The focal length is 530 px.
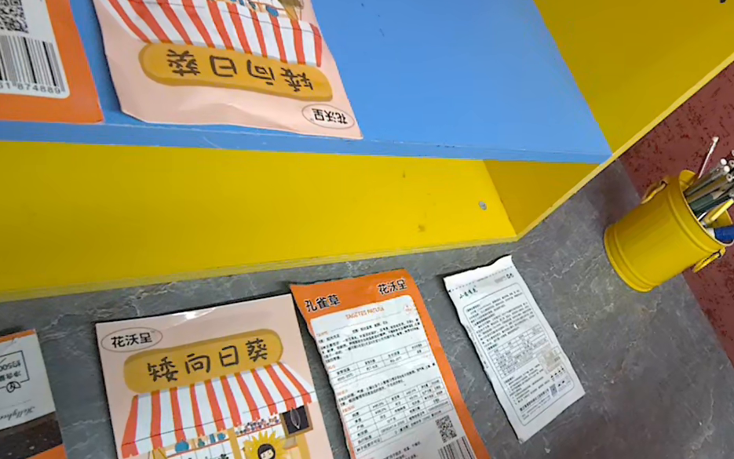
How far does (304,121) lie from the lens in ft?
0.909

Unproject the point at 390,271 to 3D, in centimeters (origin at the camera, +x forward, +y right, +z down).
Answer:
(44.5, 2.3, 3.3)

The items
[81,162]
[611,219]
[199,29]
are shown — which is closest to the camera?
[199,29]

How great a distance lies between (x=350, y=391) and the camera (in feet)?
1.230

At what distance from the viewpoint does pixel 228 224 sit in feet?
1.284

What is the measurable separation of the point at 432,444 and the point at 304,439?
0.313 feet

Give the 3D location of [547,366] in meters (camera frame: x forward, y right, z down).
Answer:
(0.465, 0.169, 0.119)

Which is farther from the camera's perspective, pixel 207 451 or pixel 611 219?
pixel 611 219

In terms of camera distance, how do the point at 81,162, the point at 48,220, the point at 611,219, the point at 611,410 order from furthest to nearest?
the point at 611,219 → the point at 611,410 → the point at 81,162 → the point at 48,220

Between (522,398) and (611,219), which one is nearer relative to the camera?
(522,398)

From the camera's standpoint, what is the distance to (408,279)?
444mm

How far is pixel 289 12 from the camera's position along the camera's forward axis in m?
0.312

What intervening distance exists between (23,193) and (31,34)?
13.8cm

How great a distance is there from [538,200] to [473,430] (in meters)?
0.220

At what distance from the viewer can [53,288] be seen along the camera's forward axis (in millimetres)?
329

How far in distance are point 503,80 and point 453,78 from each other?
2.14 inches

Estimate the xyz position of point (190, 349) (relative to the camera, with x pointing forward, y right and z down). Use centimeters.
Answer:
(34.6, -10.3, 6.9)

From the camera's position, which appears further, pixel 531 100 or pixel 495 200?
pixel 495 200

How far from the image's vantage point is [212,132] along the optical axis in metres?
0.255

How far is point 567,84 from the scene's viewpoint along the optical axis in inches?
17.52

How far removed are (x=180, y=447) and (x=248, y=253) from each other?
0.406ft

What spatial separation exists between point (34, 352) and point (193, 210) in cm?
11.8

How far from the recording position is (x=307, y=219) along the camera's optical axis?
1.382ft
